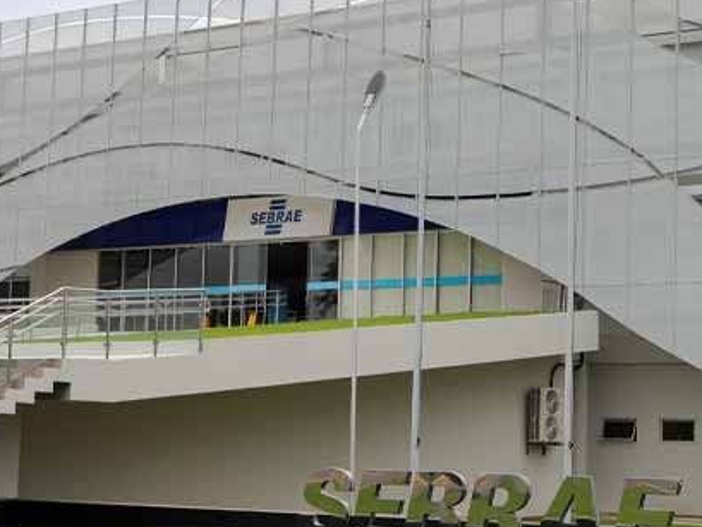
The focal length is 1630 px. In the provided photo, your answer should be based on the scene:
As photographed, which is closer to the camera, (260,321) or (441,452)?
(441,452)

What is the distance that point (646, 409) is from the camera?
37765 mm

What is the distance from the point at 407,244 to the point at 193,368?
11.9 m

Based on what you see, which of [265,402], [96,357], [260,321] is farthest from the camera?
[260,321]

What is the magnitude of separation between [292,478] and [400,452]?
2.36 meters

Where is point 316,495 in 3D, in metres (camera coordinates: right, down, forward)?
(-0.50, 3.47, 24.59)

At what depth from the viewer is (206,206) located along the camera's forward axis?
1763 inches

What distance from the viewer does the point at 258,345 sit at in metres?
31.8

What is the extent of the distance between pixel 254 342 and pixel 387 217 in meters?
10.7

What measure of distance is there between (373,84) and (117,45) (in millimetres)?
14612

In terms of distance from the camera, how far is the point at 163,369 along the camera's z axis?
30.3m

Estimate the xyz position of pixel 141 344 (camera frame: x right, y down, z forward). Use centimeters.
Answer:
(-382, 147, 3030)

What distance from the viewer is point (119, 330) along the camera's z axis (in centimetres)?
3001

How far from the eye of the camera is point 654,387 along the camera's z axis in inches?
1483

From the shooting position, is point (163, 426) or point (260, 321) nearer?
point (163, 426)

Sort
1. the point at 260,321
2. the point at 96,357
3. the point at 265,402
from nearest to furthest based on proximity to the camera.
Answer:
the point at 96,357, the point at 265,402, the point at 260,321

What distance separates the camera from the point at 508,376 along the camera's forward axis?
36.7 metres

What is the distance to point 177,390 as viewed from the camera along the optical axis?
30436mm

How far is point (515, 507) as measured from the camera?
22.7 metres

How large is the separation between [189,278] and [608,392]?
13.1 metres

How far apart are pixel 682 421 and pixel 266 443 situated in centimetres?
964

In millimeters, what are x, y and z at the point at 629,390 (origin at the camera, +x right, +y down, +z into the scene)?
(6559, 3001, 38129)
